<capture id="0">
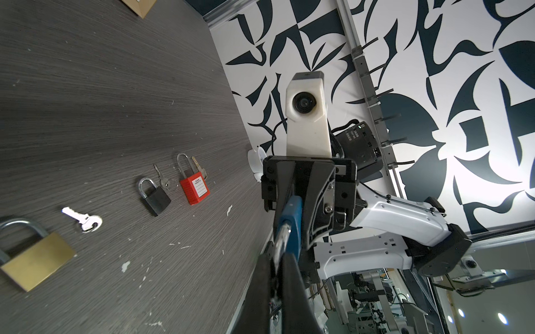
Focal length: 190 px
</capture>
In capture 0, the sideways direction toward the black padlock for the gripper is left.
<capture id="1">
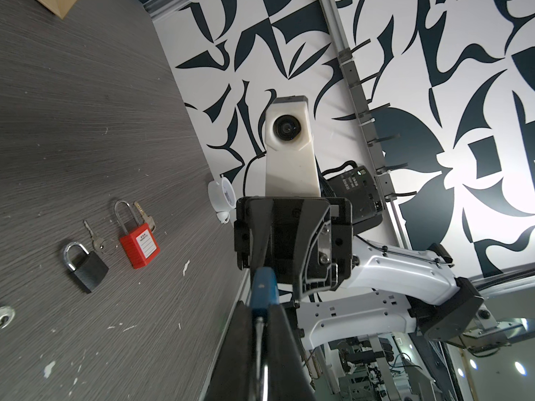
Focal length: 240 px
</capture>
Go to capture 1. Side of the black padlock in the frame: left.
